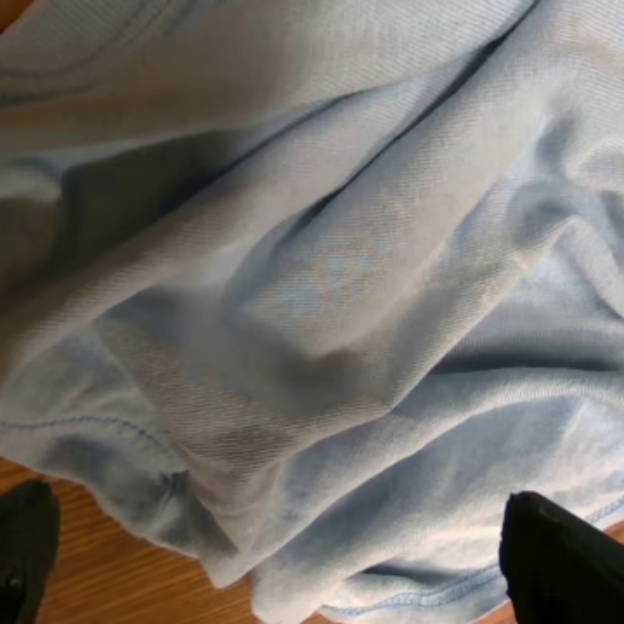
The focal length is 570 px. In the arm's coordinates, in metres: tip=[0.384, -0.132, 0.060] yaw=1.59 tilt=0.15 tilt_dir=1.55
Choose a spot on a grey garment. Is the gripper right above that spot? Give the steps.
Grey garment: pixel (338, 257)
Going straight down, the gripper lands at: (248, 346)
Offset right in the image ≈ 0.022 m
Offset up in the image ≈ 0.023 m
Image right, in the arm's axes = (cos(yaw), sin(yaw)) = (cos(1.59), sin(1.59)) = (-0.019, 1.000)
Image up, in the arm's axes = (-sin(yaw), cos(yaw)) = (-1.000, -0.019)
Move = offset right * image right + offset up * image up = 0.022 * (-0.019, 1.000) + 0.023 * (-1.000, -0.019) = (-0.023, 0.022) m
Goal = tip + move = (0.384, -0.132) + (-0.023, 0.022) = (0.361, -0.110) m
Length of the move = sqrt((-0.023)^2 + 0.022^2) = 0.032 m
Lined up (within 0.02 m)? 0.032 >= 0.02, so no
